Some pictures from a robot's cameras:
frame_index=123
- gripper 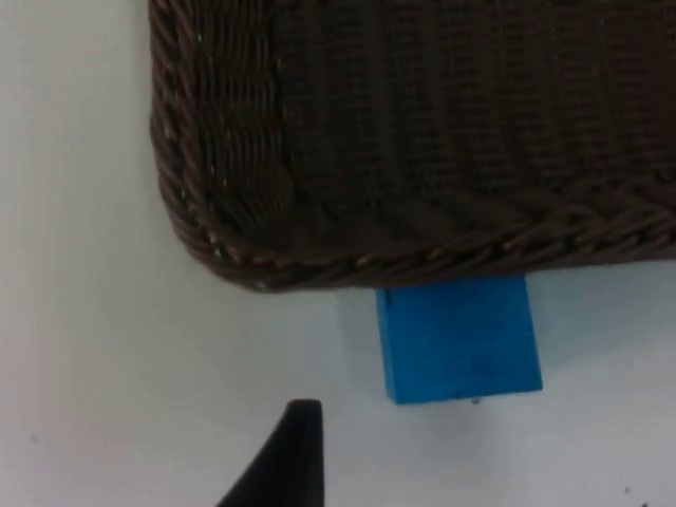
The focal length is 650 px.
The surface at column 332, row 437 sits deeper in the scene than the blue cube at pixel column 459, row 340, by 4.2cm.
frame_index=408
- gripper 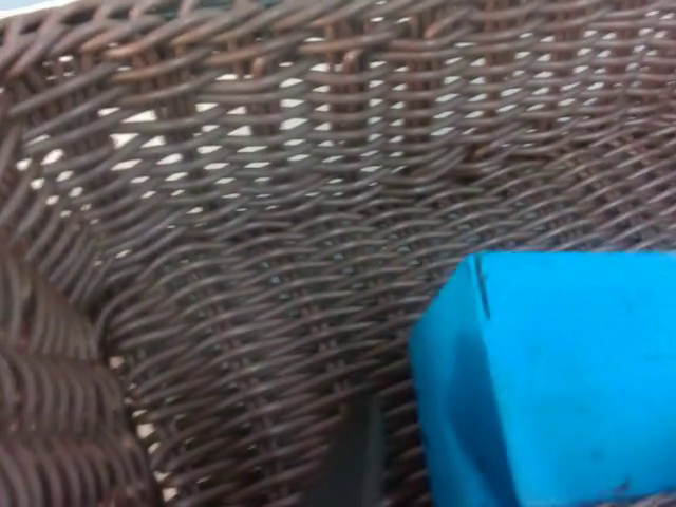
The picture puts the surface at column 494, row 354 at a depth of 12.1cm.
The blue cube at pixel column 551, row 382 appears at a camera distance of 12.0cm.
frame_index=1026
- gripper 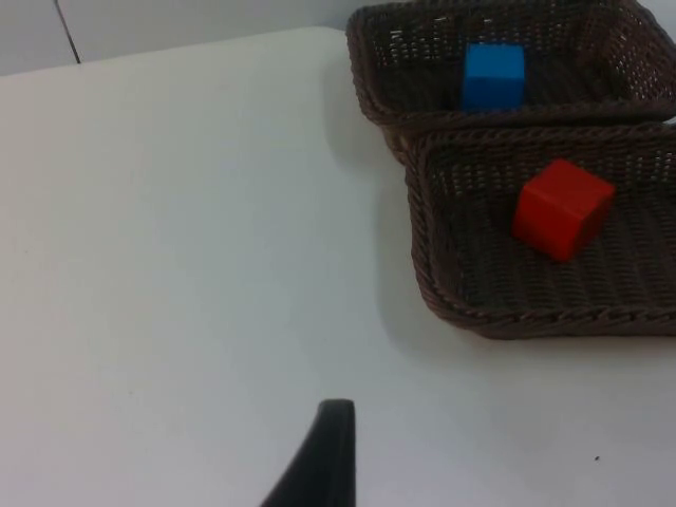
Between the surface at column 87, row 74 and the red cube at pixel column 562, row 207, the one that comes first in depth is the red cube at pixel column 562, row 207.
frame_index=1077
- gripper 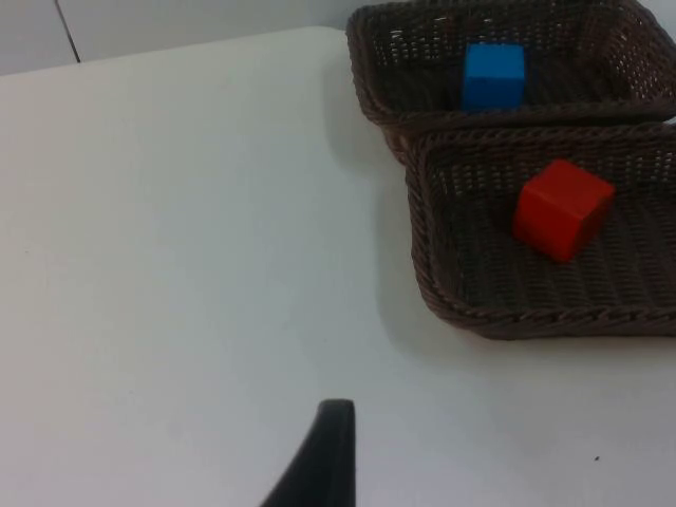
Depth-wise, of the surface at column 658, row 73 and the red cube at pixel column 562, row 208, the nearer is the red cube at pixel column 562, row 208.
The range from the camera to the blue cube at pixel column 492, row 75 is 56.0cm.
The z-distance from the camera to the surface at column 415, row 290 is 49.8cm.
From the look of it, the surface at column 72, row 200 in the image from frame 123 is 27.8cm from the camera.
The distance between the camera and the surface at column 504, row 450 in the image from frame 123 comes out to 26.0cm.
